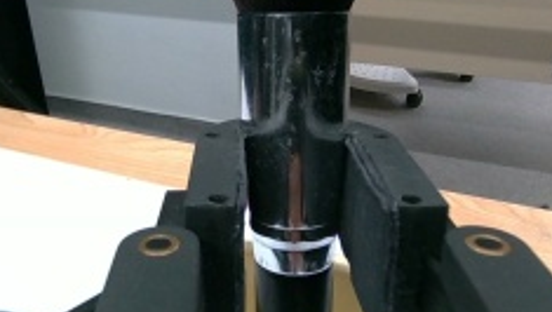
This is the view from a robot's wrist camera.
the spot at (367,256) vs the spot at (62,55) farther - the spot at (62,55)
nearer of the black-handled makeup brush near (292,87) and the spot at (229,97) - the black-handled makeup brush near (292,87)
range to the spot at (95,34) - 1.7 m
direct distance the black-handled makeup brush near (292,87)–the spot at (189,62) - 1.5 m
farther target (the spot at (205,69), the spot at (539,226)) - the spot at (205,69)
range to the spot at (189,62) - 1.6 m
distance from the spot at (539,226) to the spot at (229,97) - 1.3 m
